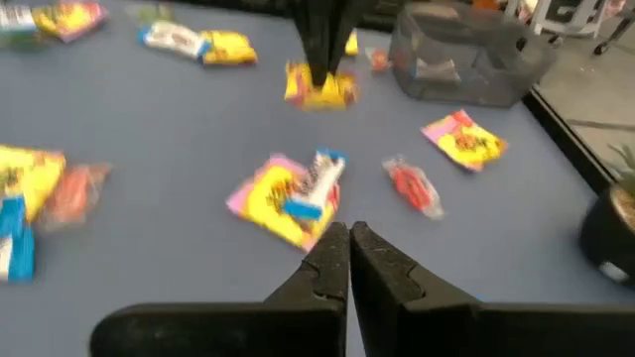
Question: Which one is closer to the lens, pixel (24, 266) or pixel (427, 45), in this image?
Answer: Pixel (24, 266) is closer.

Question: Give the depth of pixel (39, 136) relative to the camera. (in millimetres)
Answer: 280 mm or so.

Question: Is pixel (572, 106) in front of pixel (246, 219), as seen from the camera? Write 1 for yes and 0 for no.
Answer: 0

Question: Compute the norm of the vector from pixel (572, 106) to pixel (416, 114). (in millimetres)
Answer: 2637 mm

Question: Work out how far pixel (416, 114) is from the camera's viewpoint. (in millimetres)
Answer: The camera is 405 mm from pixel (416, 114).

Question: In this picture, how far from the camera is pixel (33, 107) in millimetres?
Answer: Roughly 300 mm.

